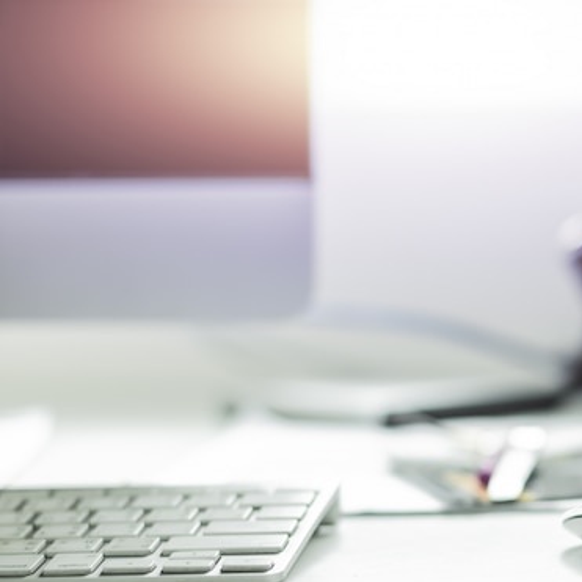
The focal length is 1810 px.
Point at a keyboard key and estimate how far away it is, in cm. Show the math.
Position in the image: (229, 543)
Edges: (163, 545), (286, 543)
Size in the image = √((286 − 163)² + (545 − 543)²) = 123 px
Physical size ≈ 4.2 cm
Distance = focal length × physical size ÷ size in the image = 1810 × 4.2 ÷ 123 = 61.8 cm
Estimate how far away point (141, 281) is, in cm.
86.1
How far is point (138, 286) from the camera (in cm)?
86.1
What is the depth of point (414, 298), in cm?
122.3
